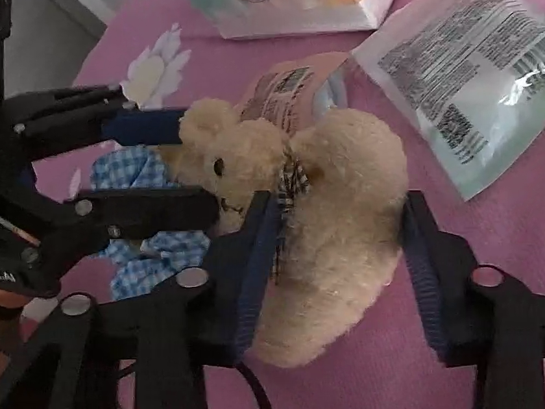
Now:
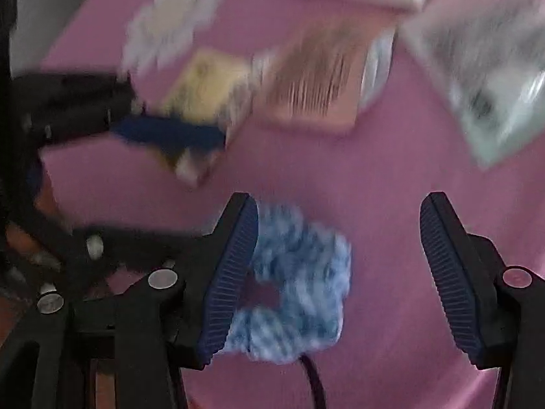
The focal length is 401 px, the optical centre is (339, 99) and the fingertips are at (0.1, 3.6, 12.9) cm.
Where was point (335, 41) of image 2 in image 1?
[287, 82]
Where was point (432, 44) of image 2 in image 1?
[388, 66]
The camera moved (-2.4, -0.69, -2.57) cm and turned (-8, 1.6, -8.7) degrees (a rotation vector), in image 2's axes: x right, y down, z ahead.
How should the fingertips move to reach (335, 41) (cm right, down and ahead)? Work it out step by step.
Match in image 1: (287, 82)
Lens distortion: small
Without the rotation = (287, 82) rotated by (8, -1.6, 8.7) degrees = (282, 16)
Shift in x = 282 - 335 = -53 px
Pixels from centre = 282 - 339 = -57 px
Depth = (focal length * move right - pixels from centre * move ahead) / shift = (401 * (-2.4) - (-57) * (-2.57)) / (-53) = (-962.4 - 146.49) / (-53) = -1108.89 / (-53) = 20.9 cm
Right of the camera = (x - centre x) * depth / focal length = (335 - 339) * 20.9 / 401 = -0.2 cm
Down from the camera = (y - centre y) * depth / focal length = (41 - 99) * 20.9 / 401 = -3.0 cm
From the fingertips = (right, down, depth) - fingertips = (-0.2, -3.0, 20.9) - (0.1, 3.6, 12.9) = (-0.3, -6.6, 8.0) cm
Would closing now pinch that exact spot? no
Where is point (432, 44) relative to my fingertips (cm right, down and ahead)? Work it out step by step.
Match in image 1: (388, 66)
Lens distortion: small
Without the rotation = (388, 66) rotated by (8, -1.6, 8.7) degrees = (386, 16)
Shift in x = 386 - 432 = -46 px
Pixels from centre = 386 - 339 = 47 px
Depth = (focal length * move right - pixels from centre * move ahead) / shift = (401 * (-2.4) - 47 * (-2.57)) / (-46) = (-962.4 - (-120.79)) / (-46) = -841.61 / (-46) = 18.3 cm
Right of the camera = (x - centre x) * depth / focal length = (432 - 339) * 18.3 / 401 = 4.2 cm
Down from the camera = (y - centre y) * depth / focal length = (44 - 99) * 18.3 / 401 = -2.5 cm
From the fingertips = (right, down, depth) - fingertips = (4.2, -2.5, 18.3) - (0.1, 3.6, 12.9) = (4.1, -6.1, 5.4) cm
Would closing now pinch that exact spot? no
